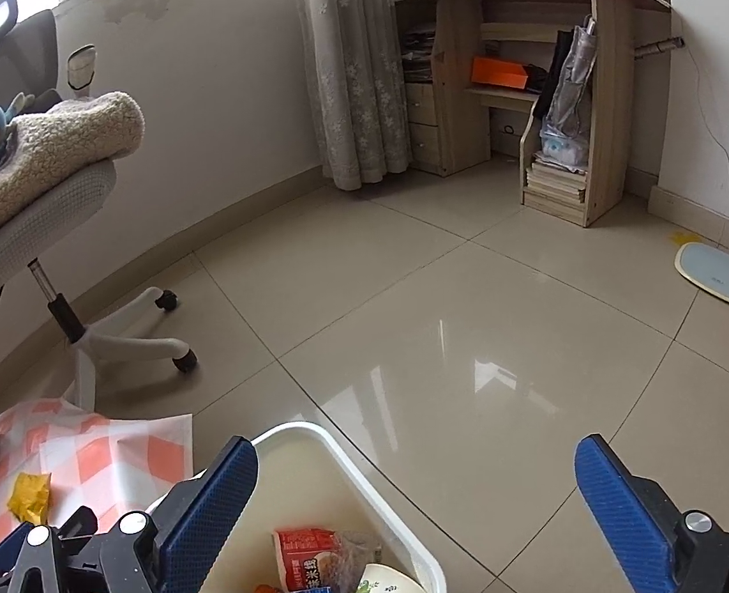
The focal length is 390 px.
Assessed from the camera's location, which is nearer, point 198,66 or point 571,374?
point 571,374

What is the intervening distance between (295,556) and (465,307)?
61.0 centimetres

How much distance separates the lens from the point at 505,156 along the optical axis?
59.93 inches

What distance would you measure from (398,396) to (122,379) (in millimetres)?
709

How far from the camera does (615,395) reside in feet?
1.862

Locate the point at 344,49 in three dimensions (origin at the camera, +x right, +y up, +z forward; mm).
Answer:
(-89, 781, 1072)

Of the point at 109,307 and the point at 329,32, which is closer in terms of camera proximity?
the point at 329,32

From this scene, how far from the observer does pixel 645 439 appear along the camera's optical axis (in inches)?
19.00

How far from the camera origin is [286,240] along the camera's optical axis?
48.38 inches

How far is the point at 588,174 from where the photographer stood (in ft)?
2.971

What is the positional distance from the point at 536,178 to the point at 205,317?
102.3cm

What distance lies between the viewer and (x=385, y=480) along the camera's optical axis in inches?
21.69

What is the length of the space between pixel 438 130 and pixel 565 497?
1235 millimetres

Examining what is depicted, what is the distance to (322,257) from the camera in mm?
1101

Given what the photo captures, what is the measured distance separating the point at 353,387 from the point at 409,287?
30.7 cm

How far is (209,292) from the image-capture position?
1.079 m

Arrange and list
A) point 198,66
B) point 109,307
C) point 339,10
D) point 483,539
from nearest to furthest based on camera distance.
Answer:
point 483,539 → point 339,10 → point 198,66 → point 109,307

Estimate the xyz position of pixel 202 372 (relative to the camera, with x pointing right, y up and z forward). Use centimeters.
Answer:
(-36.9, -16.1, 82.7)

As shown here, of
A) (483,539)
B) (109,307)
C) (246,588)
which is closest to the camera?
(246,588)

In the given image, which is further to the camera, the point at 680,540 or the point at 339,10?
the point at 339,10

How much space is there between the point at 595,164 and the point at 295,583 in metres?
1.120

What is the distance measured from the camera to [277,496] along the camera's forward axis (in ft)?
1.175

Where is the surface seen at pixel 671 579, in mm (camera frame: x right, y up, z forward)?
(56, -53, 42)
